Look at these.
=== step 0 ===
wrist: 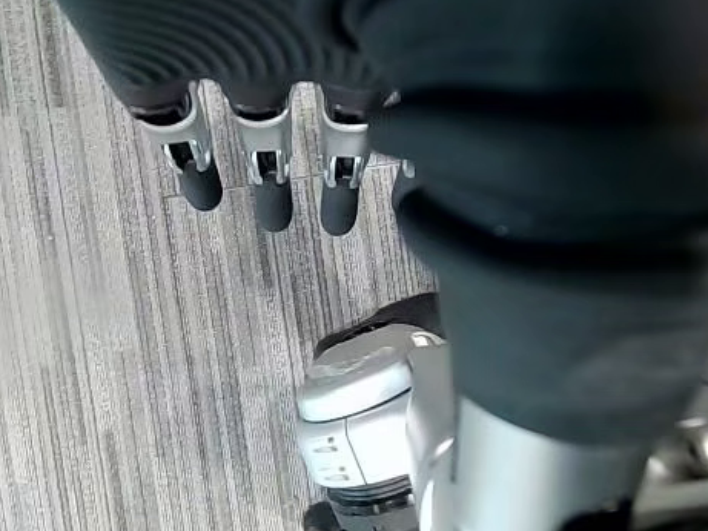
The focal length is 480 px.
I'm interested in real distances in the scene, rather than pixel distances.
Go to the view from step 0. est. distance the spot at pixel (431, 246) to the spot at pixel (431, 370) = 18.1 cm
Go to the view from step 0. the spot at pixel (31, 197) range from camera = 56.2 cm
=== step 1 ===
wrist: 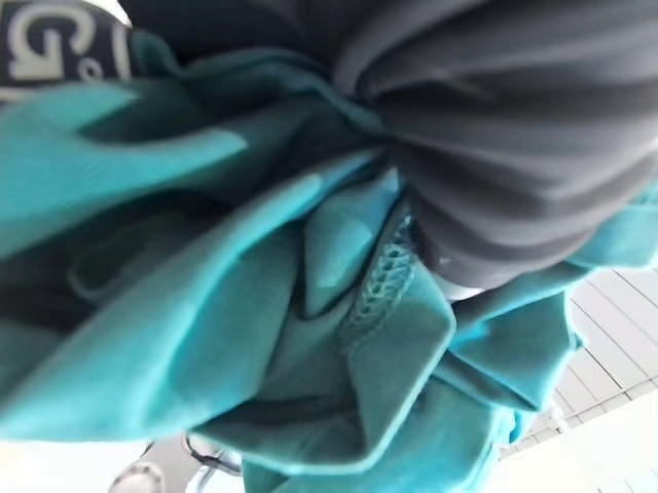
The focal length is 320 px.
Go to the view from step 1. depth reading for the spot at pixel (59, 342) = 9.6 cm
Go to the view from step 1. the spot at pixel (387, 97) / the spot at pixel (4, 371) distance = 11.9 cm
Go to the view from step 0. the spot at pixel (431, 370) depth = 24.4 cm
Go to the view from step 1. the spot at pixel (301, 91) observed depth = 9.2 cm
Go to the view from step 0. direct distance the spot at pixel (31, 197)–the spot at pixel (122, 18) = 60.5 cm
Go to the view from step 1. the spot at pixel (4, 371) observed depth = 8.4 cm
